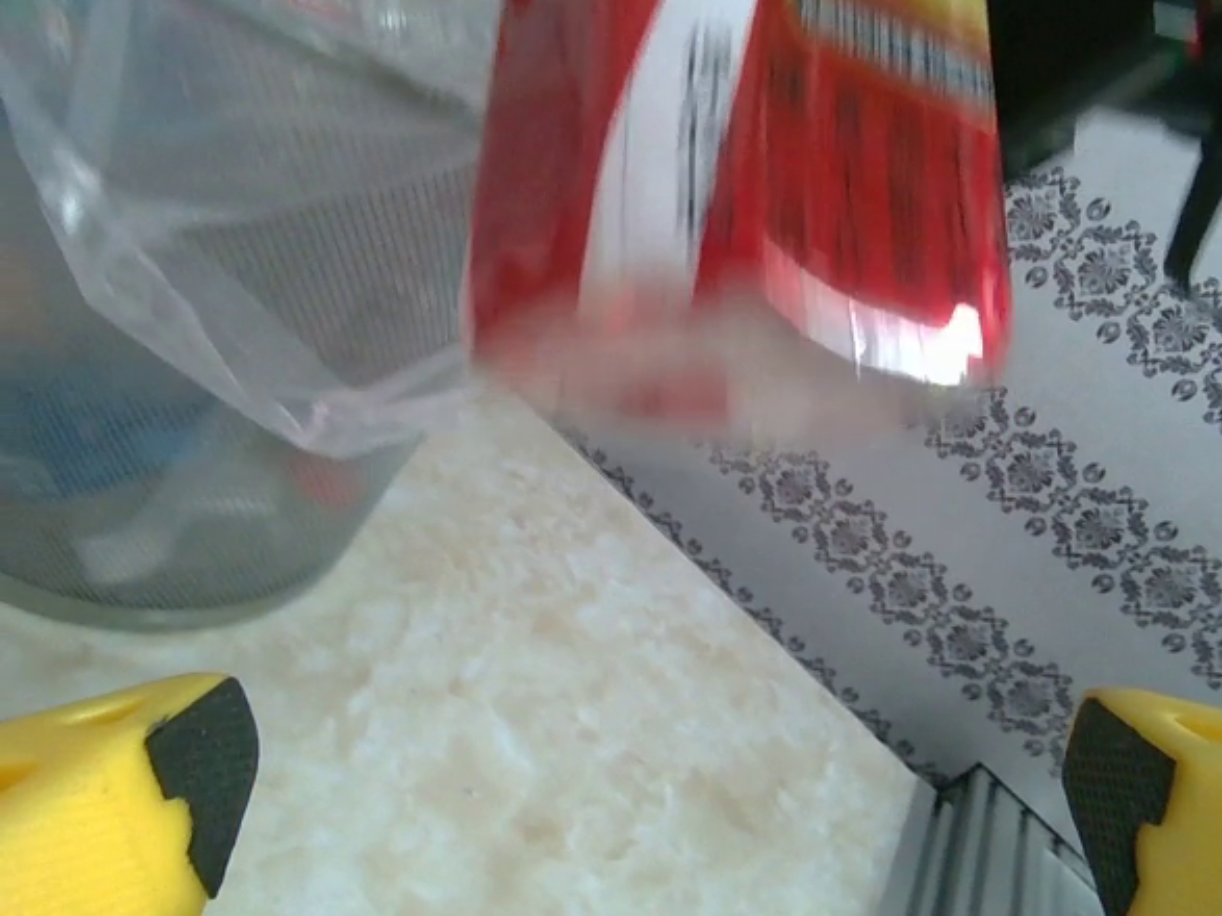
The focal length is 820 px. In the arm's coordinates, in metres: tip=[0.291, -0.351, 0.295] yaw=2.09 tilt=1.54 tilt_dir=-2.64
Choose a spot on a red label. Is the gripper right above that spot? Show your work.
Red label: at (750, 146)
Going straight down, the gripper lands: below the image
Gap right in the image ~ -0.023 m
Gap up in the image ~ 0.029 m
Image right, in the arm's axes = (cos(yaw), sin(yaw)) = (cos(2.09), sin(2.09)) = (-0.496, 0.868)
Image up, in the arm's axes = (-sin(yaw), cos(yaw)) = (-0.868, -0.496)
Move = gap right * image right + gap up * image up = -0.023 * (-0.496, 0.868) + 0.029 * (-0.868, -0.496) = (-0.014, -0.034) m
Goal = tip + move = (0.291, -0.351) + (-0.014, -0.034) = (0.277, -0.385) m
Distance to move = sqrt((-0.014)**2 + (-0.034)**2) = 0.037 m
Lined up (within 0.02 m)? 0.037 >= 0.02, so no
